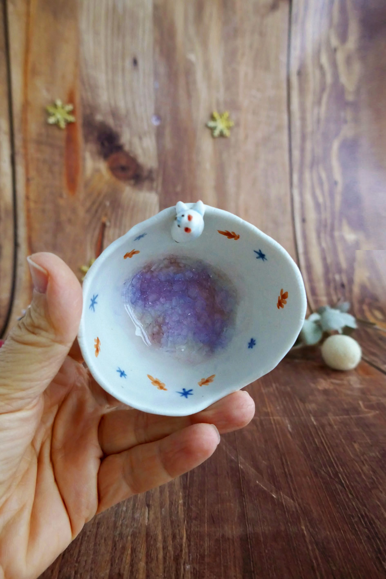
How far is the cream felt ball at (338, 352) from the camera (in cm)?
37.5
